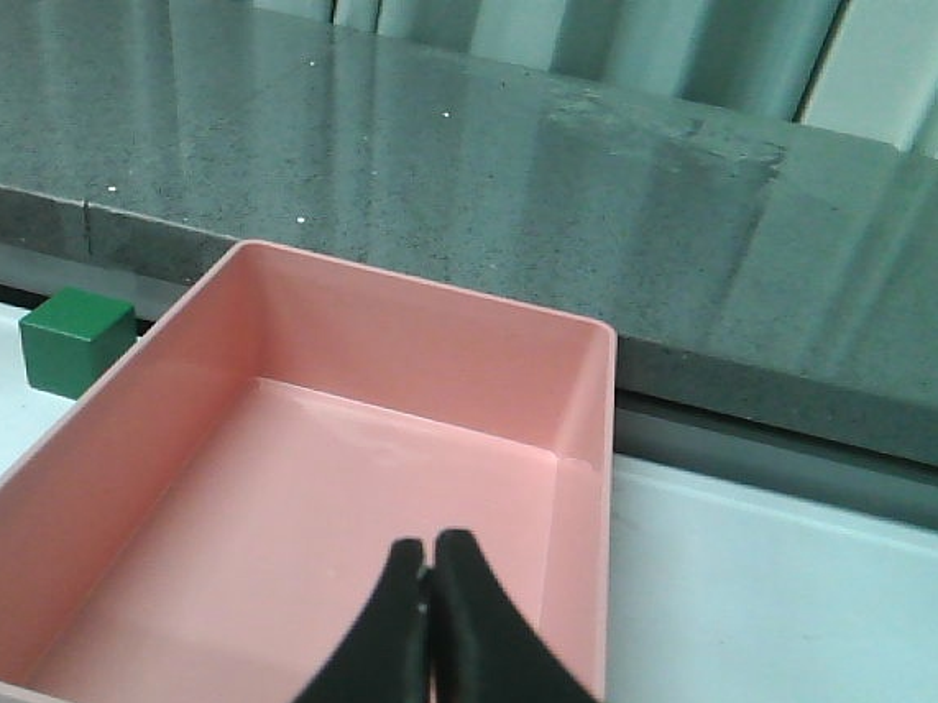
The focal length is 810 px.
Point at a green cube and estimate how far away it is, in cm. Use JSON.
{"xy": [76, 335], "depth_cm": 49.1}
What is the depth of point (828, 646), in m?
0.451
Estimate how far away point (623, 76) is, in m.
1.073
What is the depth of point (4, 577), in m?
0.322
